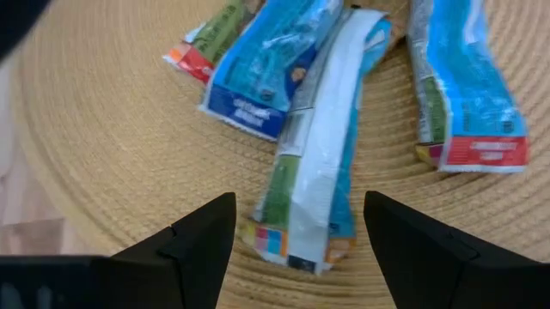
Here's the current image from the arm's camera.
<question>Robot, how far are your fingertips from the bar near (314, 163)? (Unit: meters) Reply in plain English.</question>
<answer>Straight-line range from the fingertips to the bar near (314, 163): 0.02 meters.</answer>
